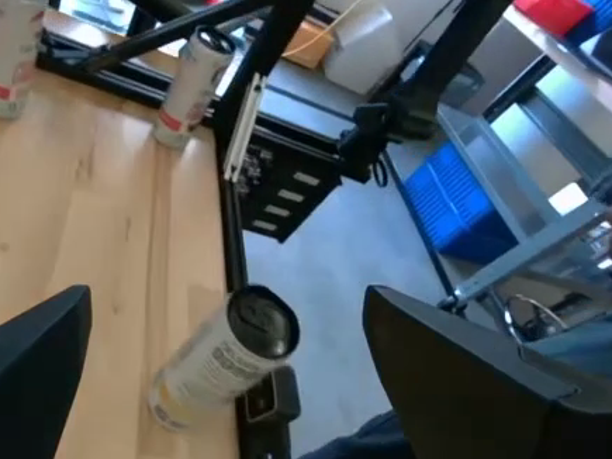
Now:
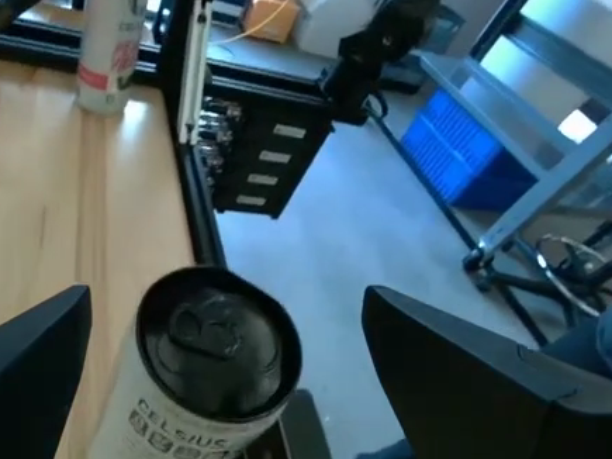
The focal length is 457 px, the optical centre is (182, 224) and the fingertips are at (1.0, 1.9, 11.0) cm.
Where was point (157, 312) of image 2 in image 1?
[234, 304]
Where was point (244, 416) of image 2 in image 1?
[269, 356]
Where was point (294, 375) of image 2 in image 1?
[294, 345]
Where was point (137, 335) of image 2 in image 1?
[227, 309]
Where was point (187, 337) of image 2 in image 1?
[248, 316]
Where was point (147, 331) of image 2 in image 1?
[231, 309]
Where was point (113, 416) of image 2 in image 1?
[199, 349]
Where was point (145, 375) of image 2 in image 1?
[229, 330]
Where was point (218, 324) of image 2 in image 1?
[263, 314]
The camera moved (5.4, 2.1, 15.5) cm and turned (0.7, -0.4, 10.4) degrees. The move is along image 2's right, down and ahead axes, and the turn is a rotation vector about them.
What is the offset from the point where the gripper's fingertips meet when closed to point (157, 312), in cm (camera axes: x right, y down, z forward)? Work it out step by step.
Same point in image 1: (234, 304)
Lens distortion: small
Corrected for the turn = (234, 304) rotated by (-0.7, 0.4, -10.4) degrees = (251, 299)
Parallax in x = 251 − 157 = 94 px
Pixels from centre = 251 − 182 = 69 px
Depth = (focal length × move right − pixels from centre × move ahead) ÷ parallax = (457 × 5.4 − 69 × 15.5) ÷ 94 = (2467.8 − 1069.5) ÷ 94 = 1398.3 ÷ 94 = 14.9 cm
Right of the camera = (x − centre x) × depth ÷ focal length = (157 − 182) × 14.9 ÷ 457 = -0.8 cm
Down from the camera = (y − centre y) × depth ÷ focal length = (312 − 224) × 14.9 ÷ 457 = 2.9 cm
From the fingertips = (right, down, depth) − fingertips = (-0.8, 2.9, 14.9) − (1.0, 1.9, 11.0) = (-1.8, 1.0, 3.9) cm
Between the fingers? no
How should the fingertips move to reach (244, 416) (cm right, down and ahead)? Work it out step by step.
Same point in image 1: (269, 356)
Lens distortion: small
Corrected for the turn = (269, 356) rotated by (-0.7, 0.4, -10.4) degrees = (296, 344)
Parallax in y = 344 − 416 = -72 px
Pixels from centre = 344 − 224 = 120 px
Depth = (focal length × move down − pixels from centre × move ahead) ÷ parallax = (457 × 2.1 − 120 × 15.5) ÷ (-72) = (959.7 − 1860) ÷ (-72) = -900.3 ÷ (-72) = 12.5 cm
Right of the camera = (x − centre x) × depth ÷ focal length = (244 − 182) × 12.5 ÷ 457 = 1.7 cm
Down from the camera = (y − centre y) × depth ÷ focal length = (416 − 224) × 12.5 ÷ 457 = 5.3 cm
From the fingertips = (right, down, depth) − fingertips = (1.7, 5.3, 12.5) − (1.0, 1.9, 11.0) = (0.7, 3.4, 1.5) cm
Between the fingers? no
